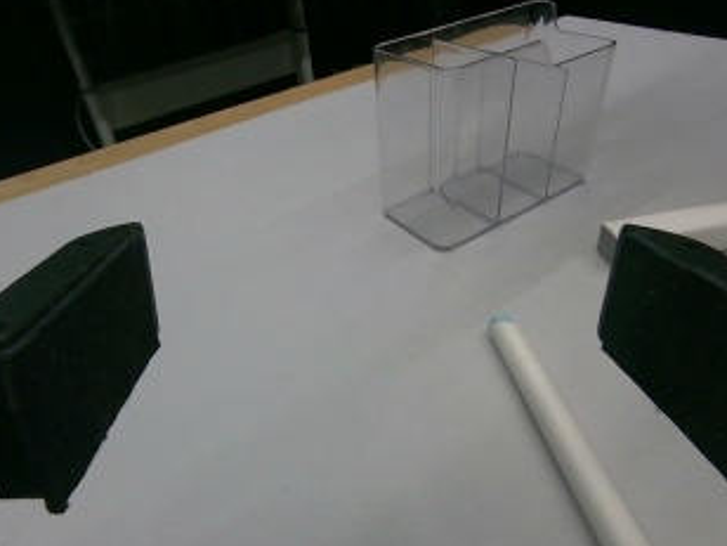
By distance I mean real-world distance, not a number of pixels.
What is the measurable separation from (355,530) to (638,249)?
13.7 cm

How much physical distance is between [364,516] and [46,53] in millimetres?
1904

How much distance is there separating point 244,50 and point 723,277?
1.99m

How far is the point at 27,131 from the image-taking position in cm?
167.6

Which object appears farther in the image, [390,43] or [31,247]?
[31,247]

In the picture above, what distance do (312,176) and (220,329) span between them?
163 millimetres

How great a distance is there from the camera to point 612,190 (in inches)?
13.08

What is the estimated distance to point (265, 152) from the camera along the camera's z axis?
420 millimetres

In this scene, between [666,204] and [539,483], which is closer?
[539,483]

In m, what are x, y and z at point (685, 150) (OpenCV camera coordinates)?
(0.225, -0.086, 0.366)

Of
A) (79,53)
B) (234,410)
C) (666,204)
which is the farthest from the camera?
(79,53)

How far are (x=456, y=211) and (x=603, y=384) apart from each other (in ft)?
0.38

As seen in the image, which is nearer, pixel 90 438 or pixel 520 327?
pixel 90 438

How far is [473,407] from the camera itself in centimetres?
21.0

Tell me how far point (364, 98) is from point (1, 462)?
0.48 m

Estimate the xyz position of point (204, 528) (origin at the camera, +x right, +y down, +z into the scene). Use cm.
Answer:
(-5.6, 9.0, 17.7)

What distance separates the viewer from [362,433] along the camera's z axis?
204 millimetres

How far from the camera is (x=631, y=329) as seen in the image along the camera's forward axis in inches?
3.48

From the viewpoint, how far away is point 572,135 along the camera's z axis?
30.6 centimetres

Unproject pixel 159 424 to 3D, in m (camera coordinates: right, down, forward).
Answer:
(-0.087, 0.064, 0.214)

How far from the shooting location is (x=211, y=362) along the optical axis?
240mm

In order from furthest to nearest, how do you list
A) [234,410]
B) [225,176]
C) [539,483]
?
[225,176] > [234,410] > [539,483]

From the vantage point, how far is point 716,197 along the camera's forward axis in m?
0.32
